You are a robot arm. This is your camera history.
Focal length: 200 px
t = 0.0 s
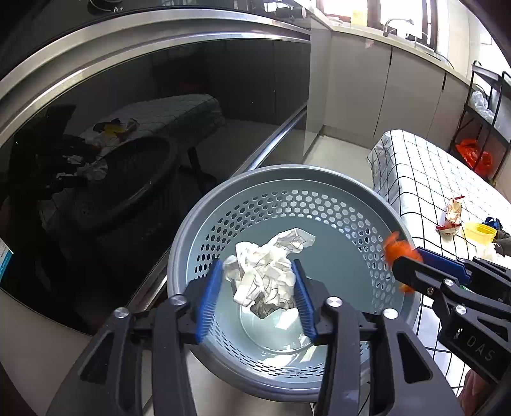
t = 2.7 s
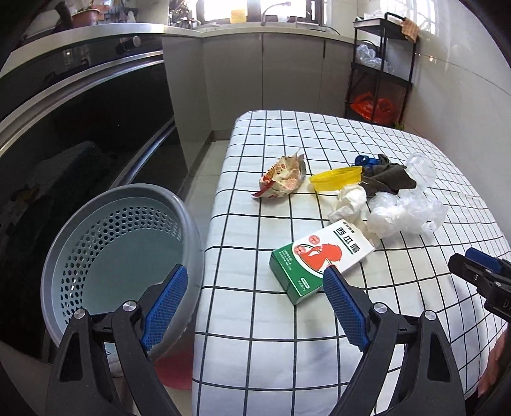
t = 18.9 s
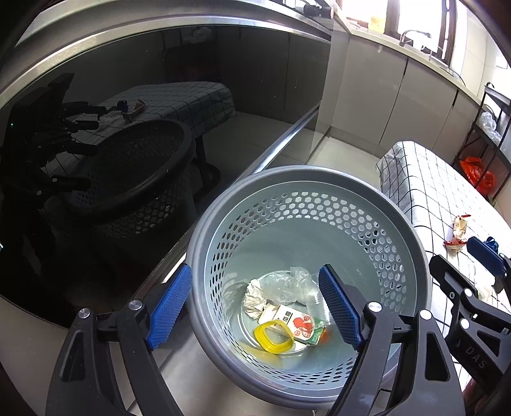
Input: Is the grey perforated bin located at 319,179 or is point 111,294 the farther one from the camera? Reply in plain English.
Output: The grey perforated bin located at 319,179, it's more distant.
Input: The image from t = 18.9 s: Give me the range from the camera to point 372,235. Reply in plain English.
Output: The depth is 9.7 in.
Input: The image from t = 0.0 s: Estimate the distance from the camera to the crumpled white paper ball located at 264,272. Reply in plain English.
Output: About 4.2 in.
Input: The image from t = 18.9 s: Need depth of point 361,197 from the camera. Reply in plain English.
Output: Point 361,197 sits about 9.3 in away.
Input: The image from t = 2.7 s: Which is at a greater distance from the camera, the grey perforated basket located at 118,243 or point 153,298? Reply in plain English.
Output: Probably the grey perforated basket located at 118,243.
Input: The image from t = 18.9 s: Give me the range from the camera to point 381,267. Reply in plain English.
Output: It's 9.3 in away.
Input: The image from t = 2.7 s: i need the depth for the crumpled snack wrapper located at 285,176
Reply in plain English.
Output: Estimated at 11.0 in.
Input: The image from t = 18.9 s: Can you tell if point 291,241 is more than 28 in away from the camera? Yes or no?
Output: no
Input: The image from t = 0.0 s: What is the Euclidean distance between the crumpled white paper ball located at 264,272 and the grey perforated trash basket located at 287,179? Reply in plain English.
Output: ~7.1 in
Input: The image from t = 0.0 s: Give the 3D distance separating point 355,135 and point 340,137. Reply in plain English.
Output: Roughly 4.4 in in a straight line.
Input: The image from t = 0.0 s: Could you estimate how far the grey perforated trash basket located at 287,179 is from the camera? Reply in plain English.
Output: Estimated at 10.4 in.
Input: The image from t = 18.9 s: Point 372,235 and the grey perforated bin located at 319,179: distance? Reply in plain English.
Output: ~4.4 in
